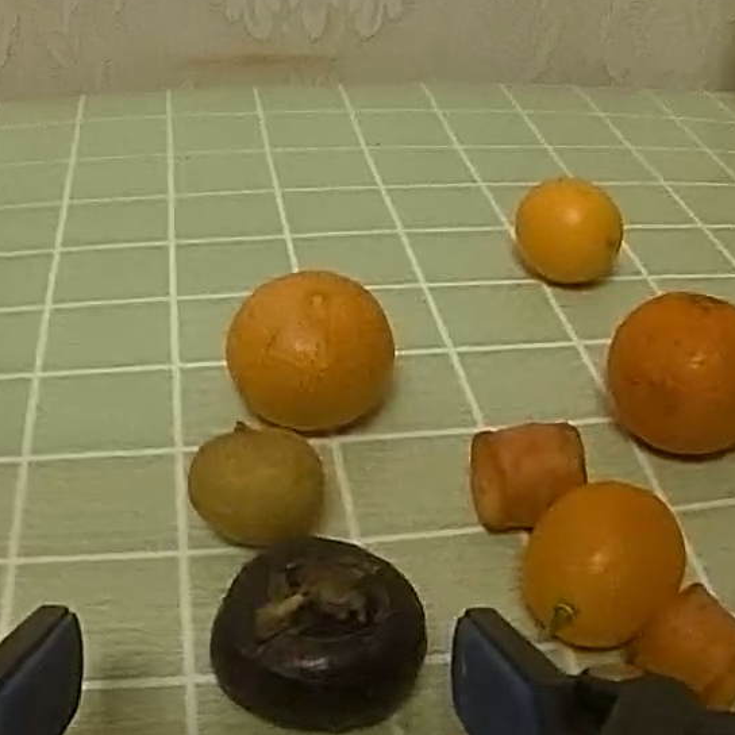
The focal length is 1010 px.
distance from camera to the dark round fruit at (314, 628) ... 17.2 centimeters
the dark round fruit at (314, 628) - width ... 3.7 centimeters
